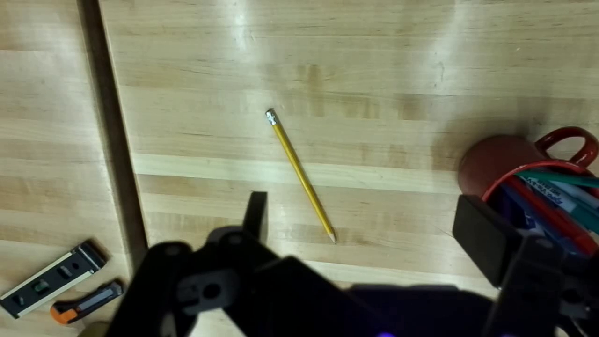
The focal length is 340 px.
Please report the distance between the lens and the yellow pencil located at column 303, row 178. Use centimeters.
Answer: approximately 38.0 centimeters
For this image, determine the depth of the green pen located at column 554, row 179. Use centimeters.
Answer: approximately 27.5 centimeters
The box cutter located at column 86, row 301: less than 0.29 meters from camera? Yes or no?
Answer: no
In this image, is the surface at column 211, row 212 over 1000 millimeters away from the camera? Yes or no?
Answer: no
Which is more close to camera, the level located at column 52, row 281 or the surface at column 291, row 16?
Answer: the surface at column 291, row 16
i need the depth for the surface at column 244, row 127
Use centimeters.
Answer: approximately 37.2 centimeters
